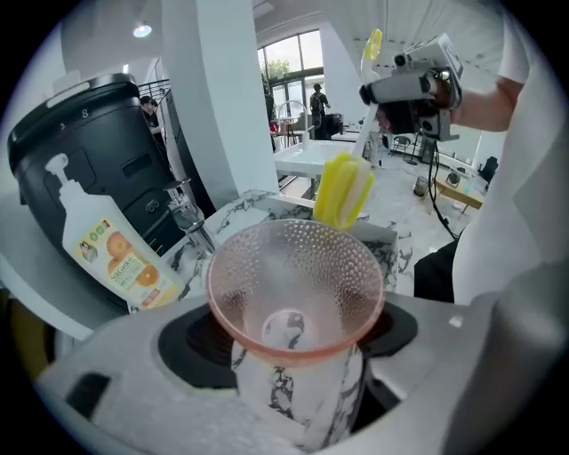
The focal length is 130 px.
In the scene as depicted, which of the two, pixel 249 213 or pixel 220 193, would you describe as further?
pixel 220 193

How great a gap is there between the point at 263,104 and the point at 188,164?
1.956 ft

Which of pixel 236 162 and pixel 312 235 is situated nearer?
pixel 312 235

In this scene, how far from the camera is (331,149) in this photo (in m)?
0.871

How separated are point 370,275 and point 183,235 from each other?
2.232 feet

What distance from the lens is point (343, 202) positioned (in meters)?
0.138

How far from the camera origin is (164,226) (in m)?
0.424

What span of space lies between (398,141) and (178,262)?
5.365 m

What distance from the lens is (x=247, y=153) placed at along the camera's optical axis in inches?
14.92

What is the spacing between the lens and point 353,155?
130 millimetres

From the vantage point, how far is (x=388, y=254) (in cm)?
23.5

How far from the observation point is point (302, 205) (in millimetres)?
322

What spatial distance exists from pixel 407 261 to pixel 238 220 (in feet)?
1.303

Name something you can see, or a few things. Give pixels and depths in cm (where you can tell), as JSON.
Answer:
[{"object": "chrome faucet", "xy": [188, 218], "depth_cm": 15.8}, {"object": "dark appliance", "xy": [99, 141]}, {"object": "pink translucent dimpled cup", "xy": [293, 283], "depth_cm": 10.4}]

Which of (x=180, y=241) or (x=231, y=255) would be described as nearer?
(x=231, y=255)

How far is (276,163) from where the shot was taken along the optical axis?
26.44 inches

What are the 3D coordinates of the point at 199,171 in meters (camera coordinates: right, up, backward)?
(-0.347, 0.215, -0.450)

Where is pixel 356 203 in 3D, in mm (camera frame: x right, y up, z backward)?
(75, 25, -136)
